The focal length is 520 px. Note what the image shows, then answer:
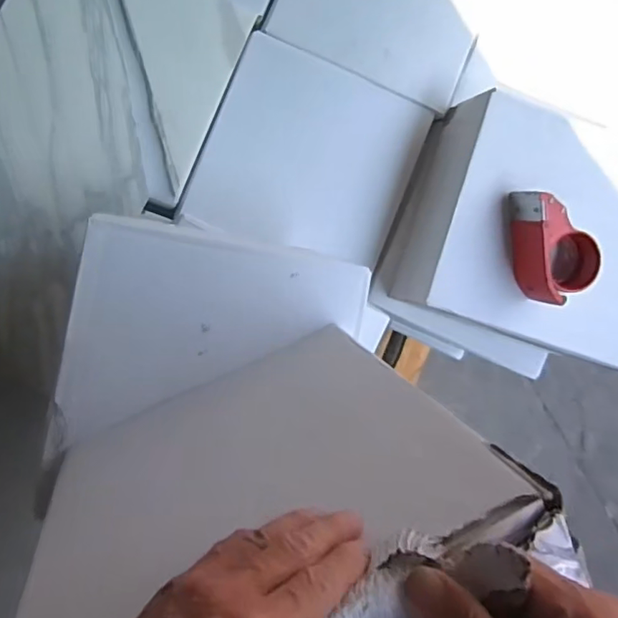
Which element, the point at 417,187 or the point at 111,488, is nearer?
the point at 111,488

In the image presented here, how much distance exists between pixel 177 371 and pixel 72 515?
0.170 metres

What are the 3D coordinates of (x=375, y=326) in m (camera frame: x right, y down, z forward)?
(0.082, 0.015, 0.723)

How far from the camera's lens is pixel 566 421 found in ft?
5.424

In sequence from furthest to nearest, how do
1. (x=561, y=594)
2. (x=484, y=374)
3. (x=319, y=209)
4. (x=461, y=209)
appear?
(x=484, y=374) → (x=319, y=209) → (x=461, y=209) → (x=561, y=594)

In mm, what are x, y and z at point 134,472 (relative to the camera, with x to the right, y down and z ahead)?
(-183, 162, 553)

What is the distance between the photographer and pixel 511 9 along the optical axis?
2.725 ft

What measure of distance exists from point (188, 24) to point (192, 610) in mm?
707

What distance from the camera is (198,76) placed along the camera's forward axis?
0.701 metres

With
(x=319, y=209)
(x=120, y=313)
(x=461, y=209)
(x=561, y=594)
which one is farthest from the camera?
(x=319, y=209)

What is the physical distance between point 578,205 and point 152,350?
0.605 meters

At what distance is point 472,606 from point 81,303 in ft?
1.341

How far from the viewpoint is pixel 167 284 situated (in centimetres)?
53.4

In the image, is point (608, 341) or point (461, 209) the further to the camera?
point (608, 341)

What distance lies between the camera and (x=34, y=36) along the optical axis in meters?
0.621

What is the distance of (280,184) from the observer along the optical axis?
0.789 meters

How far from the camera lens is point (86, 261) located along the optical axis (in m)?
0.505

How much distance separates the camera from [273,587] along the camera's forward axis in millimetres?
266

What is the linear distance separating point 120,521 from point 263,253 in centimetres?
30.5

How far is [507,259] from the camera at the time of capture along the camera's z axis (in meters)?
0.764

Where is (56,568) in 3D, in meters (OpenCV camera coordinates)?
(-0.245, 0.241, 0.520)

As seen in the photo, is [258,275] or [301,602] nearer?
[301,602]

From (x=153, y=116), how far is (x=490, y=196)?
485 mm
